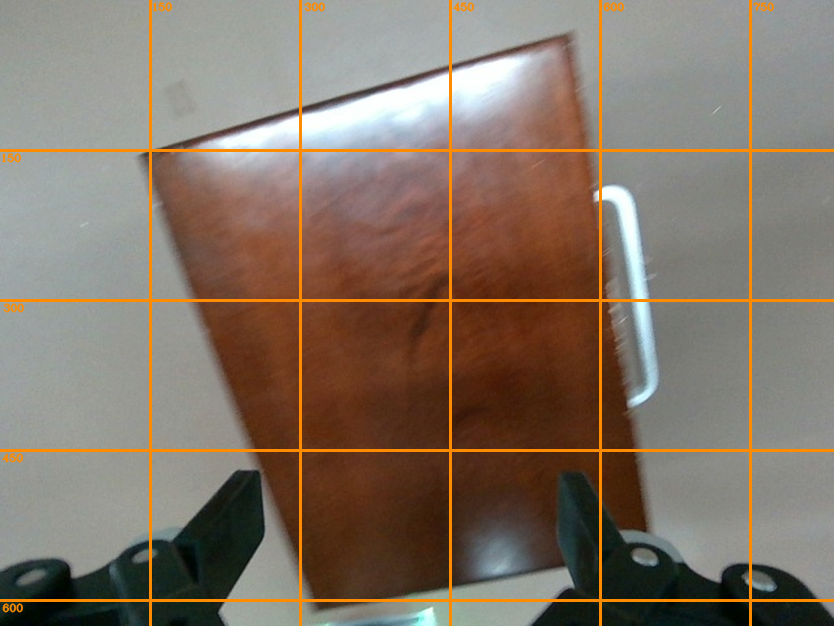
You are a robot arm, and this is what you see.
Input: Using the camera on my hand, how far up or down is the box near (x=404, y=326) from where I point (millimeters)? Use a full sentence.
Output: From the hand camera's perspective, the box near (x=404, y=326) is offset from the gripper centerline by 43 millimeters up.
